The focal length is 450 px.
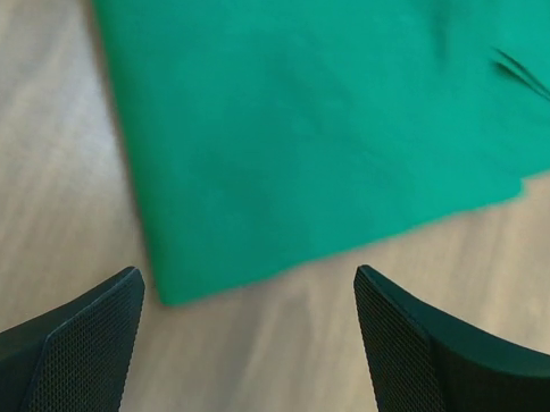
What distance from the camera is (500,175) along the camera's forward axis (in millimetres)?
270

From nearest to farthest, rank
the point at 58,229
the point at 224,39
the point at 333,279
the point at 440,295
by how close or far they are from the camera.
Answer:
the point at 58,229 → the point at 224,39 → the point at 333,279 → the point at 440,295

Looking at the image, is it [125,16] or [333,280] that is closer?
[125,16]

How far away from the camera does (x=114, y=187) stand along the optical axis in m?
0.182

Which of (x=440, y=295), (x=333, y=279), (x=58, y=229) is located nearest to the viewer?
(x=58, y=229)

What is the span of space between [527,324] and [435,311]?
237 millimetres

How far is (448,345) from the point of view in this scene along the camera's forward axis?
3.23 inches

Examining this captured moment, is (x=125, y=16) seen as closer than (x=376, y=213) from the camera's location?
Yes

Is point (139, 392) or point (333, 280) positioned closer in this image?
point (139, 392)

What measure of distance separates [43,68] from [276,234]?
0.382 ft

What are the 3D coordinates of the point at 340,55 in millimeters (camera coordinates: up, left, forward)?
(74, -32, 222)

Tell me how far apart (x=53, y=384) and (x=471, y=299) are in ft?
0.810

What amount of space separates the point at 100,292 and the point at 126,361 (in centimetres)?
2.6

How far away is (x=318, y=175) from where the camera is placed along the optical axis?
0.215m

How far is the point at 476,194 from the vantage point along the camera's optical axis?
261mm

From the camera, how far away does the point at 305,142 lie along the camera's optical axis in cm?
21.2

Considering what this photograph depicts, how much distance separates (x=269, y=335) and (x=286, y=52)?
0.132 m

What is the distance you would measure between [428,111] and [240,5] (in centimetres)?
11.6

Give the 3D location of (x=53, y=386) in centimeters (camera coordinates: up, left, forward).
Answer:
(-3.6, 4.4, 8.7)

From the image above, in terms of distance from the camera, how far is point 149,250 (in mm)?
187

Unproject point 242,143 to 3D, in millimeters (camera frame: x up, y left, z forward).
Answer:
(27, 14, 197)

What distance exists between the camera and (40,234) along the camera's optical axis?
0.556 ft

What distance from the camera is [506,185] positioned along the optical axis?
272 mm
